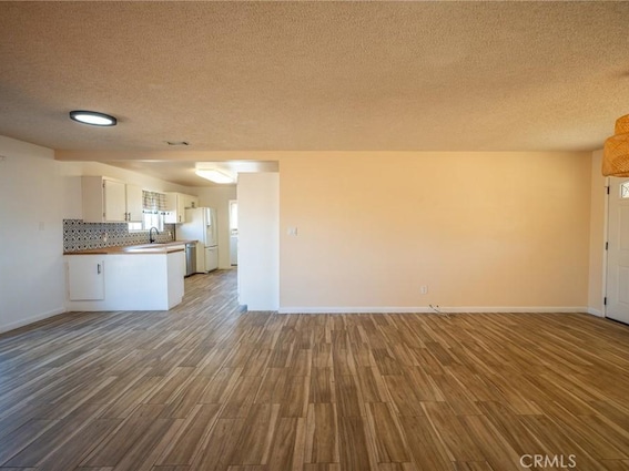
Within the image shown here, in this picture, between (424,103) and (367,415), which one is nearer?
(367,415)

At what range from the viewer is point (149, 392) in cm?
237

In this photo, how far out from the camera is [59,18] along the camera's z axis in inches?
62.6

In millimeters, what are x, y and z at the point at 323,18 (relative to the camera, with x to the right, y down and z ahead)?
(56, -1196, 1521)

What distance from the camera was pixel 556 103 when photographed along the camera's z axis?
244cm

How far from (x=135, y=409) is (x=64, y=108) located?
9.26 ft

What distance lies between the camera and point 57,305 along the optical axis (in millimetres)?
4517

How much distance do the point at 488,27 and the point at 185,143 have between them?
3.68 m

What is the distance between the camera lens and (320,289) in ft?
14.5

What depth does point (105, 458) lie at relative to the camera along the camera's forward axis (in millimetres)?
1716

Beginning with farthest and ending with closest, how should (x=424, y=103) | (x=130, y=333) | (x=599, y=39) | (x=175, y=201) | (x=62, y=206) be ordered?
(x=175, y=201)
(x=62, y=206)
(x=130, y=333)
(x=424, y=103)
(x=599, y=39)

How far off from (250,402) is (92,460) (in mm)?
943

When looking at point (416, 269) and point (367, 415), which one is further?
point (416, 269)

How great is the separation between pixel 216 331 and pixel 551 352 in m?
3.94

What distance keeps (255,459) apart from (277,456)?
13 cm

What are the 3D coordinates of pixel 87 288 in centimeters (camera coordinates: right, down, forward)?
(-363, 85, 466)

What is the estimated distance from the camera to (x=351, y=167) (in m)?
4.32

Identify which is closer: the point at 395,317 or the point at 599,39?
the point at 599,39

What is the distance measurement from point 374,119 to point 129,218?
511 cm

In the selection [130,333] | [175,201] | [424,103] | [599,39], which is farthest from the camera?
[175,201]

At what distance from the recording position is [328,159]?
4328 mm

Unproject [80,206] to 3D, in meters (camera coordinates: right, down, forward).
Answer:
(-3.95, -0.49, 4.93)

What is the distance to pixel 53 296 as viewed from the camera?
176 inches
